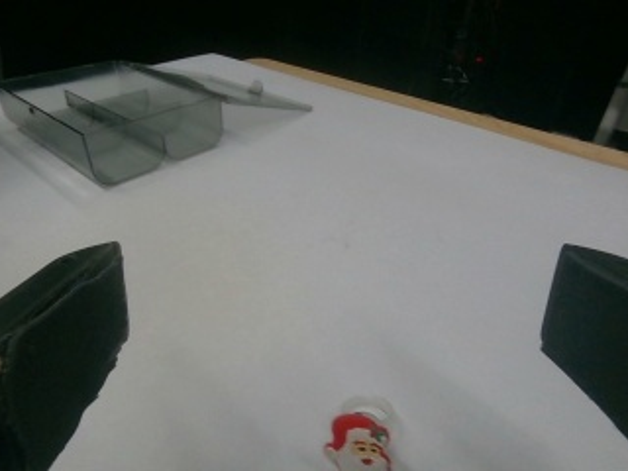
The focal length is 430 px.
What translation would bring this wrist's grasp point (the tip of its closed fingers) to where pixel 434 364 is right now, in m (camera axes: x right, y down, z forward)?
(0.052, 0.051, 0.082)

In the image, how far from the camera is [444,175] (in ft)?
1.134

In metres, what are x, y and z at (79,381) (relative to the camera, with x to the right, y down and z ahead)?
(-0.038, 0.024, 0.067)

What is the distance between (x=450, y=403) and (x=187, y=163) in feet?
0.877

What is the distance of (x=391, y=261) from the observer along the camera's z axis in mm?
253

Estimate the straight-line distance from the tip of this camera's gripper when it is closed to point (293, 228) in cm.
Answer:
16.7

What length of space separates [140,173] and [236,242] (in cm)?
11.9

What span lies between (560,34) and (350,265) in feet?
4.416

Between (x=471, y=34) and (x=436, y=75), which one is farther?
(x=436, y=75)

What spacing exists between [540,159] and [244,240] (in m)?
0.270

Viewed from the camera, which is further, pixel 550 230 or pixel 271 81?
pixel 271 81

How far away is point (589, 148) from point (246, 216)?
1.102 feet

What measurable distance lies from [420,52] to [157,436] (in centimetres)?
160.5

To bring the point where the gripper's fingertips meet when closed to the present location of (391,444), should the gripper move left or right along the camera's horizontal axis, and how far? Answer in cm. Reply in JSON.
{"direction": "right", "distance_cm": 2.7}

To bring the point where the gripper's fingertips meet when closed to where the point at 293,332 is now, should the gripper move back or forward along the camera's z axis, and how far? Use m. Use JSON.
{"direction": "forward", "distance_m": 0.094}

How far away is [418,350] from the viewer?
20.1cm

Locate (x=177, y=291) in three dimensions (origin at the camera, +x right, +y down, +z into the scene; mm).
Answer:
(-74, 30, 226)

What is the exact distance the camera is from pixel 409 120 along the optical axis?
0.445 meters

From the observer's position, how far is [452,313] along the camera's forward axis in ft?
0.727

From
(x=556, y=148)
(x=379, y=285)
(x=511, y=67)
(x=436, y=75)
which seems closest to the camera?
(x=379, y=285)

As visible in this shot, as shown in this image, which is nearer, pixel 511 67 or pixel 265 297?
pixel 265 297

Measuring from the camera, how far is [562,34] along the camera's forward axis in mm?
1244

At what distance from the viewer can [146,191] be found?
12.24 inches

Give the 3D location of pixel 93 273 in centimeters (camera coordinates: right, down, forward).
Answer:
(-3.9, 0.7, 7.4)

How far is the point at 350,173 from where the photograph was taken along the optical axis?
345 millimetres

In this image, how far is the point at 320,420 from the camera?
0.170m

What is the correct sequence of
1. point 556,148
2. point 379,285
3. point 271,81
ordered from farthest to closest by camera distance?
point 271,81 > point 556,148 > point 379,285
